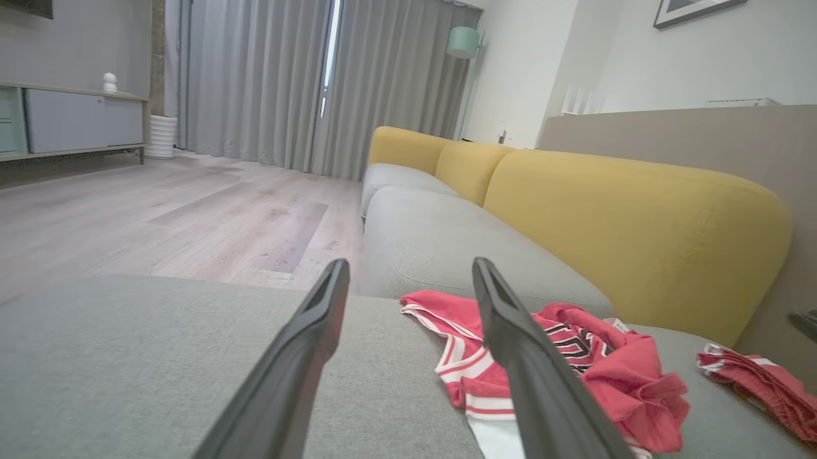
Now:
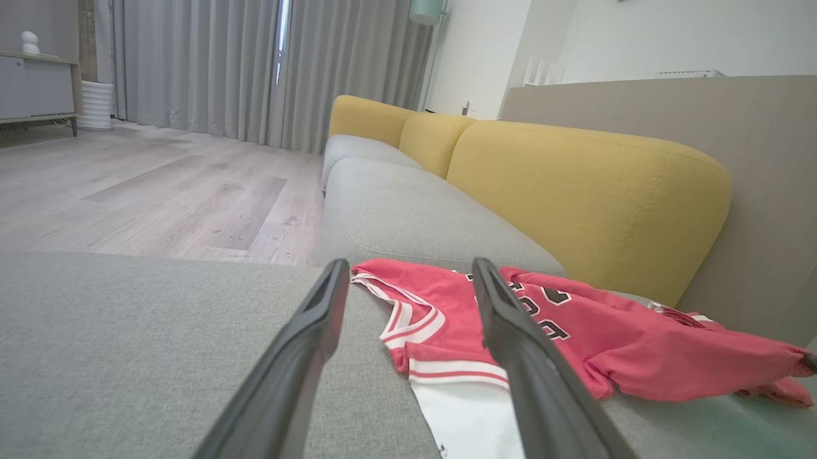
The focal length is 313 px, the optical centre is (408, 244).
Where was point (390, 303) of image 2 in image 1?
[443, 337]
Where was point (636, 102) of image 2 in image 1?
[683, 132]
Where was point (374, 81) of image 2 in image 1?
[412, 113]
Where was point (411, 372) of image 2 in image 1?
[468, 407]
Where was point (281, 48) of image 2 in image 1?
[326, 84]
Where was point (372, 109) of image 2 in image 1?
[409, 139]
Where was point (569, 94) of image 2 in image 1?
[611, 123]
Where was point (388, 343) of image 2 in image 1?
[443, 376]
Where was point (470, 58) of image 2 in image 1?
[506, 89]
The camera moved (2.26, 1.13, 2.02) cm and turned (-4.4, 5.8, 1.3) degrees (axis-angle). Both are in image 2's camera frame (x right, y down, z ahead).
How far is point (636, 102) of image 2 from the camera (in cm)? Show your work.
Same point in image 1: (683, 132)
Lens distortion: too large to triangulate
Estimated depth ≈ 102.9 cm
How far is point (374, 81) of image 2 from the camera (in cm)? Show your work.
Same point in image 1: (412, 113)
Lens distortion: small
With the camera's turn undone = (412, 113) rotated by (4.4, -5.8, -1.3) degrees = (376, 83)
Parallax in x = 376 − 374 = 2 px, too small to triangulate
Estimated depth ≈ 330.9 cm
